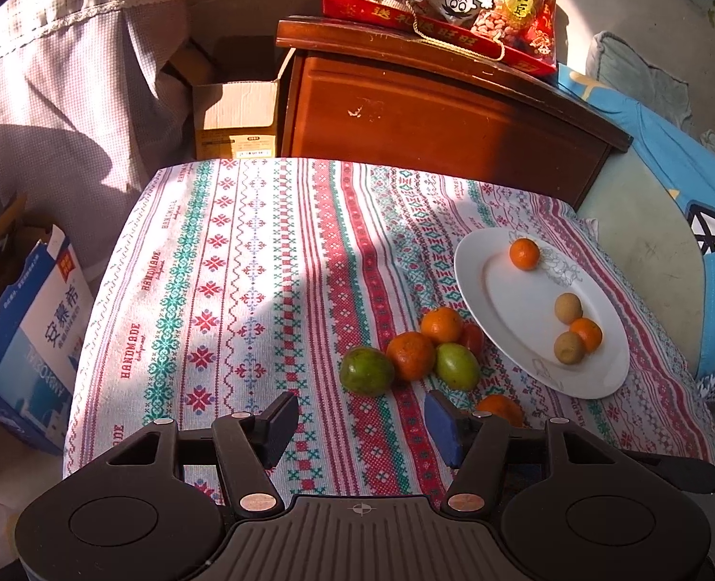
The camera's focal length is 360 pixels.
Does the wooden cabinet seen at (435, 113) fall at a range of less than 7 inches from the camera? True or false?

False.

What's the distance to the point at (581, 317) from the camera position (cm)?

About 28.2 centimetres.

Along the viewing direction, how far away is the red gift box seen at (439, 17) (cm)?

About 43.6 centimetres.

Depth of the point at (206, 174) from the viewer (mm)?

About 334 millimetres.

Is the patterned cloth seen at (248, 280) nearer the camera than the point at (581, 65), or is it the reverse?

The patterned cloth seen at (248, 280).

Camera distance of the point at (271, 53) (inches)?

About 24.7 inches.

